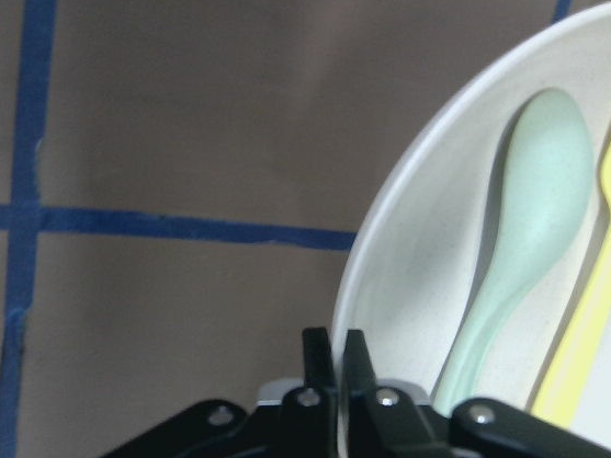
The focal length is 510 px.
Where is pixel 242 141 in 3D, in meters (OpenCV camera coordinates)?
(-0.027, -0.037, 0.220)

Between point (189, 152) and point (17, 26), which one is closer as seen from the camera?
point (17, 26)

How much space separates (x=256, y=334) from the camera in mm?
250

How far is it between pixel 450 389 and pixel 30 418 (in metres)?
0.173

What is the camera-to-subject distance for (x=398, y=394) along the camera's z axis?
4.41 inches

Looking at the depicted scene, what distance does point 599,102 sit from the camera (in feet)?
0.573

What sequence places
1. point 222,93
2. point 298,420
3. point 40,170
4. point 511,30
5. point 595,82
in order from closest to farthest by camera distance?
point 298,420 → point 595,82 → point 40,170 → point 222,93 → point 511,30

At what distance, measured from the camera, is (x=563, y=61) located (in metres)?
0.158

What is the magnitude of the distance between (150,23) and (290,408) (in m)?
0.152

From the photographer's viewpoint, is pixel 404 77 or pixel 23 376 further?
pixel 404 77

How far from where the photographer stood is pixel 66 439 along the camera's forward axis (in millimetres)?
223

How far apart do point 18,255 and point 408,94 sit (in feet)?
0.606

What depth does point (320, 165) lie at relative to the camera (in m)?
0.240

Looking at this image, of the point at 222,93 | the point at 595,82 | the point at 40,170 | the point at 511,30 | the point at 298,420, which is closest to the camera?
the point at 298,420

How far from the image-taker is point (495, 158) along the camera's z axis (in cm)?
16.8

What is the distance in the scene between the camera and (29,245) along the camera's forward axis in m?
0.195

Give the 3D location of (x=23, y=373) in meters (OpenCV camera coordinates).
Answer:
(-0.116, 0.059, 0.207)

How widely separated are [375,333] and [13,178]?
0.141m

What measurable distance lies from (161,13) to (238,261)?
0.351ft

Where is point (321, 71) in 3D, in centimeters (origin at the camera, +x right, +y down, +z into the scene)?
(0.7, -6.9, 22.6)

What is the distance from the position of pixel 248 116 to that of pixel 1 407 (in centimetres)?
15.8

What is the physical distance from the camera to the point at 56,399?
0.216 meters

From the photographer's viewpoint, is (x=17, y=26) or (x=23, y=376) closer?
(x=17, y=26)
